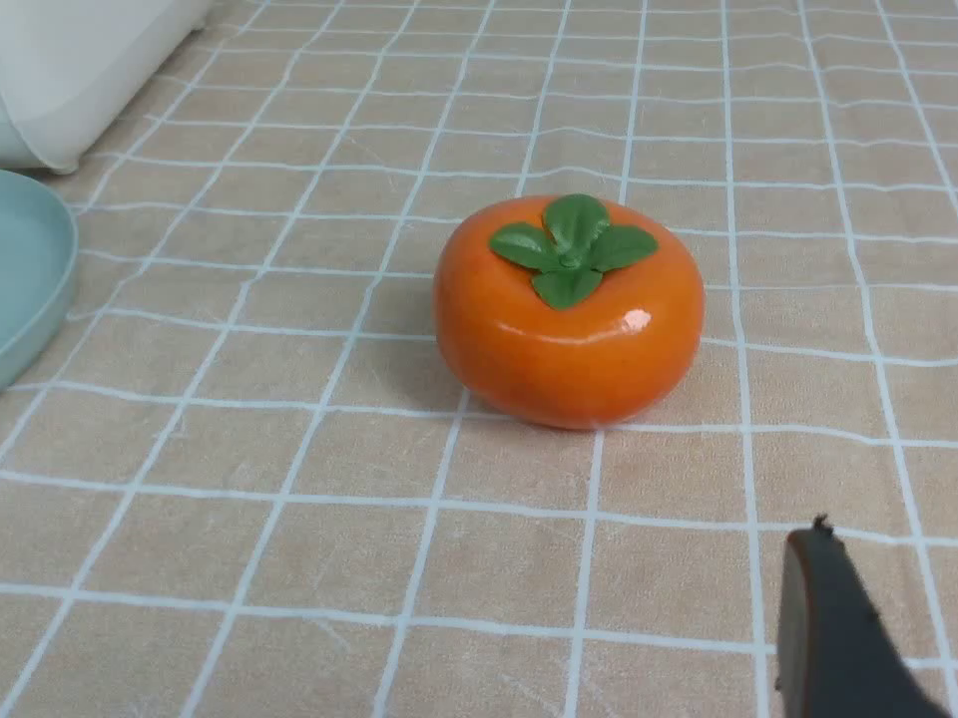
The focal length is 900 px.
Operator: Tell me if the orange persimmon is wider than 10 centimeters.
[a] No
[b] Yes
Robot: a
